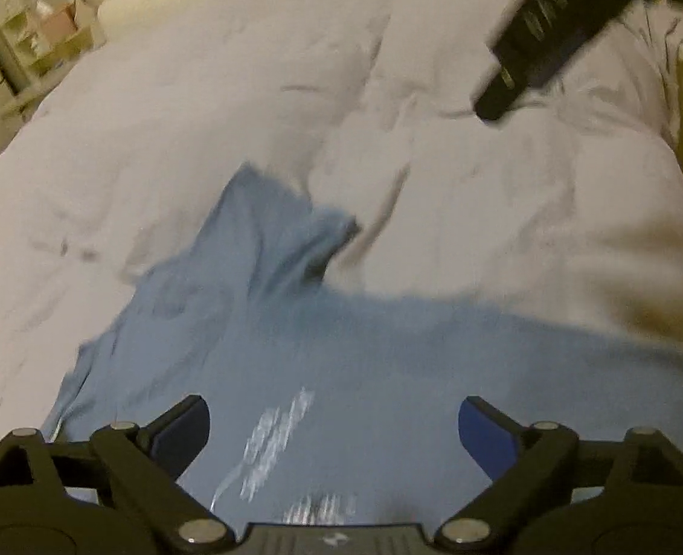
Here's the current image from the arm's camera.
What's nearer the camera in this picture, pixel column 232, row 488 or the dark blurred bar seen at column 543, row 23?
the dark blurred bar seen at column 543, row 23
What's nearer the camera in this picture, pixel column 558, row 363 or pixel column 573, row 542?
pixel column 573, row 542
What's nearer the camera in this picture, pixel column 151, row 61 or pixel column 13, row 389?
pixel column 13, row 389
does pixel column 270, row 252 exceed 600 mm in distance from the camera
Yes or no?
no
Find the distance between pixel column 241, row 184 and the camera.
about 473 mm
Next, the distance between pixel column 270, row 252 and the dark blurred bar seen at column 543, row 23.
about 323 mm
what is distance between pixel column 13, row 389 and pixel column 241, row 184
about 367 mm
